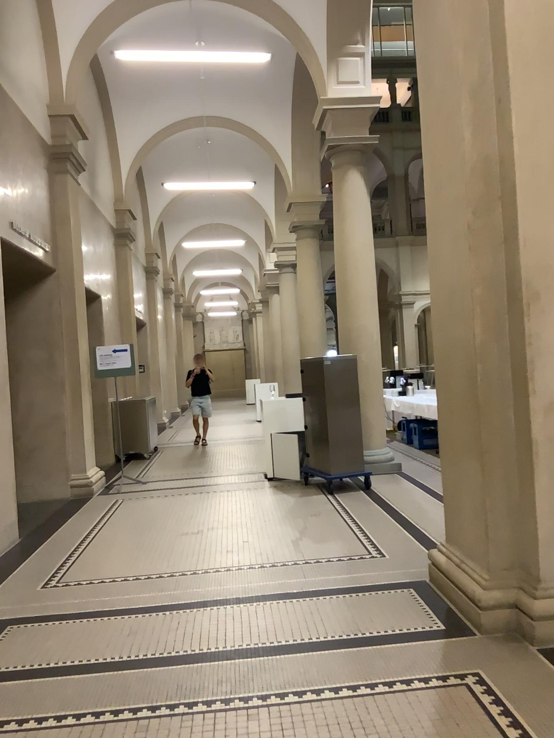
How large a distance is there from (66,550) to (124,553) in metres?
0.51

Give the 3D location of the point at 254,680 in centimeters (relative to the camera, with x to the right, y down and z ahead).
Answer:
(-11, 141, 277)

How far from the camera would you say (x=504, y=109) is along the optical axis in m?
3.11

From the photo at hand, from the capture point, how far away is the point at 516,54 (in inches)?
121

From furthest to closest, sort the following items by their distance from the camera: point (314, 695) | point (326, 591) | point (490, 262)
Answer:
point (326, 591) > point (490, 262) > point (314, 695)

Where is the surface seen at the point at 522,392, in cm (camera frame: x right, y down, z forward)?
(124, 13, 312)

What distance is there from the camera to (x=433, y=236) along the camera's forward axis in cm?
345

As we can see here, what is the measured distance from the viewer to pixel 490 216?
124 inches

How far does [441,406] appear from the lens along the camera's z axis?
11.6ft

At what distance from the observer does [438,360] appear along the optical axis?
3486mm

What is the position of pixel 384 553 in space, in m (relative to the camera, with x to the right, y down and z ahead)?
(0.75, 1.33, 4.39)

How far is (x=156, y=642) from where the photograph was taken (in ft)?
10.5

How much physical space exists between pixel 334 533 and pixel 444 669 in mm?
2182

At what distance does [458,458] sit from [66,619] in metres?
2.44

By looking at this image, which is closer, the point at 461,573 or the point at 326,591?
the point at 461,573

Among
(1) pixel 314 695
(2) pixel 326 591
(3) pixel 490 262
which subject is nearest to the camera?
(1) pixel 314 695

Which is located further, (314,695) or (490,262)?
(490,262)

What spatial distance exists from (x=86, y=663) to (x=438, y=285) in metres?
2.66

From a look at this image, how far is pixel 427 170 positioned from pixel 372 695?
2818 mm

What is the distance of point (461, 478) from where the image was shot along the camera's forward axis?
11.3 feet

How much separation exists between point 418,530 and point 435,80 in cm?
325

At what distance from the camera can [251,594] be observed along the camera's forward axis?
3.78 meters
